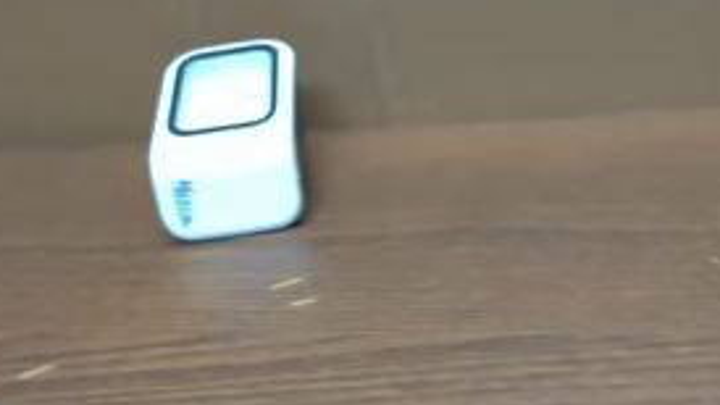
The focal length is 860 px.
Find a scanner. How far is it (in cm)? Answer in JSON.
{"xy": [227, 140], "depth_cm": 52.4}
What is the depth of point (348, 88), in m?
0.66
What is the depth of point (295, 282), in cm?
48.0
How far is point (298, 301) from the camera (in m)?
0.46
